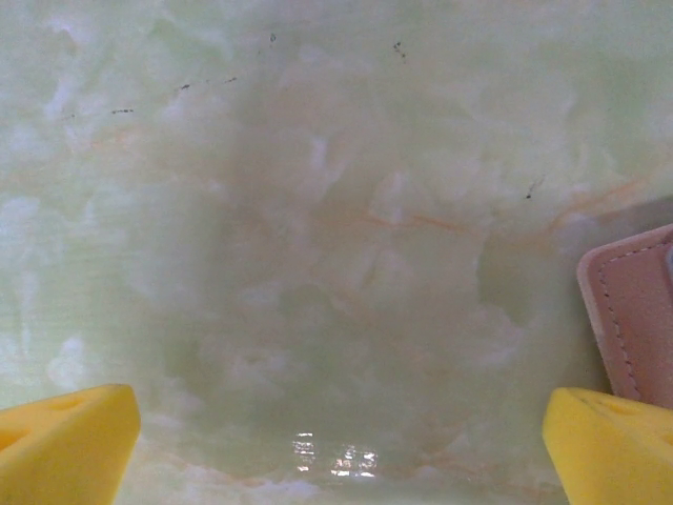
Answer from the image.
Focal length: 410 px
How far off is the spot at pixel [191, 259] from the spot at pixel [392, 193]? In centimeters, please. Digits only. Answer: 5.1
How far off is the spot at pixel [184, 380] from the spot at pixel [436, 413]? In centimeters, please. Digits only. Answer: 6.2
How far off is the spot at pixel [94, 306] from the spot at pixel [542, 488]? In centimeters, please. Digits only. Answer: 11.7
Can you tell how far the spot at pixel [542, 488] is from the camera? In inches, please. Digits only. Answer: 3.7
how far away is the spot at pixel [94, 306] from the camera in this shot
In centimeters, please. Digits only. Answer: 10.5
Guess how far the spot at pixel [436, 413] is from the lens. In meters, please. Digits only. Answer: 0.096
